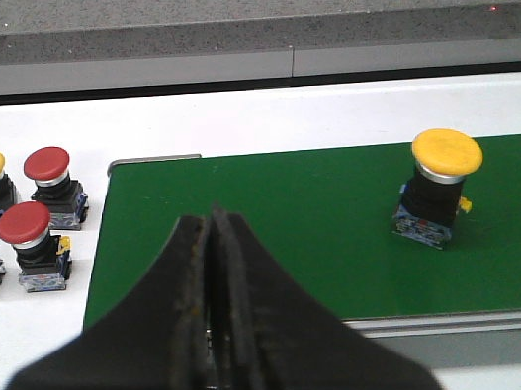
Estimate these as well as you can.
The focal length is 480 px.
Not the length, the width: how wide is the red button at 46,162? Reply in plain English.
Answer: About 0.036 meters.
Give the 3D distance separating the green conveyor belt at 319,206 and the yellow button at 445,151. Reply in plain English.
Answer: Estimated: 0.098 meters.
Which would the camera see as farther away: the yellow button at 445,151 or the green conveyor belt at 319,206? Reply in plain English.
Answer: the green conveyor belt
